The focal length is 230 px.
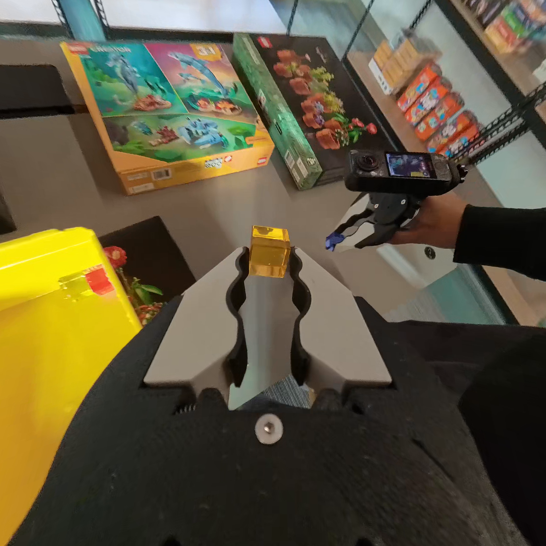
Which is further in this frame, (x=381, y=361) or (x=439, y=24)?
(x=439, y=24)

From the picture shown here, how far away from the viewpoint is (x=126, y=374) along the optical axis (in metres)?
0.065

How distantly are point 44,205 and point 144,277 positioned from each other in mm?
214

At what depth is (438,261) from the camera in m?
0.574

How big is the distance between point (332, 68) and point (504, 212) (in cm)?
55.0

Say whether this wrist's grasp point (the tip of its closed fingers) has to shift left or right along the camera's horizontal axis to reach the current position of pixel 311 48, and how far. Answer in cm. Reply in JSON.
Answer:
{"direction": "right", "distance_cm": 9.6}

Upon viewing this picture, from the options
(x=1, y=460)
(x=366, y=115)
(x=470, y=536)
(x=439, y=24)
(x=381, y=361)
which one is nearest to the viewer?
(x=470, y=536)

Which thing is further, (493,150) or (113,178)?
(493,150)

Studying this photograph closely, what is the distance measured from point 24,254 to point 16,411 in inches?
6.67

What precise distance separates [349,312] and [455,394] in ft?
0.847

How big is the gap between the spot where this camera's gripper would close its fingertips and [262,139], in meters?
0.383

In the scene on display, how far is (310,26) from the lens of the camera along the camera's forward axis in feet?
6.253

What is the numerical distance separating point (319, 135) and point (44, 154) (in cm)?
50.0

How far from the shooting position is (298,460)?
45 millimetres

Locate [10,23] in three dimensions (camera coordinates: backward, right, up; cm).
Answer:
(-110.4, -126.3, 120.4)

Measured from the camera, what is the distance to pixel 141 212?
396mm

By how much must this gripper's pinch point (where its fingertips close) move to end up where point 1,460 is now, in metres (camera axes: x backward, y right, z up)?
(-0.072, -0.266, -0.198)

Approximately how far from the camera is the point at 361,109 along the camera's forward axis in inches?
21.98

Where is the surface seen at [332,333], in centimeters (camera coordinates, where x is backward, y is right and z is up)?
(-7.8, 2.0, -2.1)

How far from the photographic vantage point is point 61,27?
1.185 m

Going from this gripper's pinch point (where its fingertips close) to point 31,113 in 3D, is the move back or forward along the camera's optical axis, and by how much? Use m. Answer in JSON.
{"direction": "forward", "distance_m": 0.244}

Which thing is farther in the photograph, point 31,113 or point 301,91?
point 301,91

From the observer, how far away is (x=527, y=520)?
0.495 feet

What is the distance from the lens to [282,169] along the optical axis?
51.6 centimetres

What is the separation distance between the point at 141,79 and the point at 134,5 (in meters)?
1.631

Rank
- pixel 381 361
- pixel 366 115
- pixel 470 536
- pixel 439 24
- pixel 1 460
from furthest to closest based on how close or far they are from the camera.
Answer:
pixel 439 24 → pixel 366 115 → pixel 1 460 → pixel 381 361 → pixel 470 536

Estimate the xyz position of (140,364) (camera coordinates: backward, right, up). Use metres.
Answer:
(-0.067, -0.039, -0.027)
